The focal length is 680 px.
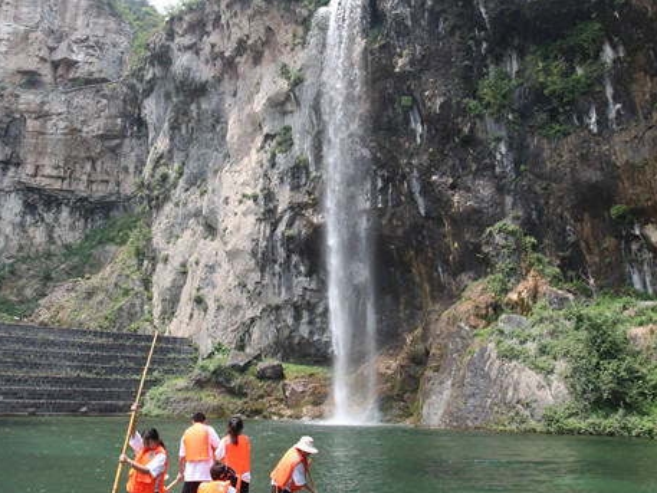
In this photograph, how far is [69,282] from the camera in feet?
154

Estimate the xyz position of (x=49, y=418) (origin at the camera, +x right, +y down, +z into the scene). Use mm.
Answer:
(-9900, 6082, 23643)

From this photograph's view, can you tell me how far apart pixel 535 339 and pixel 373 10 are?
16.5 metres

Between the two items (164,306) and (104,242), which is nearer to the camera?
(164,306)

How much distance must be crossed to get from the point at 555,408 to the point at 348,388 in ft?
35.0

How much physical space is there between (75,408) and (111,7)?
132 ft

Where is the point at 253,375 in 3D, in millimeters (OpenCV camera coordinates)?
(-3228, 5391, 28856)

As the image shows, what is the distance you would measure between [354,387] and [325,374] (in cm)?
143

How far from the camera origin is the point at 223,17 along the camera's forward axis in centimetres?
3872

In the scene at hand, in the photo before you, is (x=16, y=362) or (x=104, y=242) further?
(x=104, y=242)

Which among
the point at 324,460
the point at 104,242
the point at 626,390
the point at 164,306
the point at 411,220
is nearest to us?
the point at 324,460

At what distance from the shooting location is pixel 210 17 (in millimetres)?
39524

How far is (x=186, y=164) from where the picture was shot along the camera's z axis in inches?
1646

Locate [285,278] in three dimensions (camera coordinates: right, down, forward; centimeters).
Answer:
(-217, 148, 3298)

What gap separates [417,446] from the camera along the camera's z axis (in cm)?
1730

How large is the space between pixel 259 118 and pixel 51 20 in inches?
1055

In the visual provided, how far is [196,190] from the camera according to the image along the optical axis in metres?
40.4

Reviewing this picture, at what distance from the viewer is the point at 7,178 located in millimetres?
48345

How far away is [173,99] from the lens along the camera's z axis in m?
43.0

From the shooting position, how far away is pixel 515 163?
88.8 ft

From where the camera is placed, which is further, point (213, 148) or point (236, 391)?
point (213, 148)

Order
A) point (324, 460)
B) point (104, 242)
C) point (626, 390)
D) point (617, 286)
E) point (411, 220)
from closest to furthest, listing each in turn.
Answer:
point (324, 460)
point (626, 390)
point (617, 286)
point (411, 220)
point (104, 242)

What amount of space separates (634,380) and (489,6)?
15.2m
